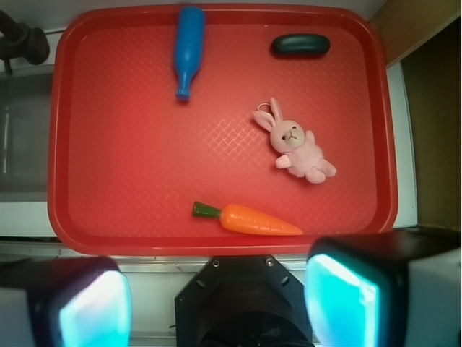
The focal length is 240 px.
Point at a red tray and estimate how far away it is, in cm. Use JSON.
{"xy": [216, 145], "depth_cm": 29.5}
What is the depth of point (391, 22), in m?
0.266
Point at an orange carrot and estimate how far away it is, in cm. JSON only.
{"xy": [249, 218], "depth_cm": 27.0}
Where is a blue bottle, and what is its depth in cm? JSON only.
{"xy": [188, 48], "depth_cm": 27.8}
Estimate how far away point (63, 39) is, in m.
0.290
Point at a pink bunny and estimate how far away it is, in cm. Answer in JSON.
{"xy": [294, 142], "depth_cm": 27.2}
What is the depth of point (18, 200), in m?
0.305
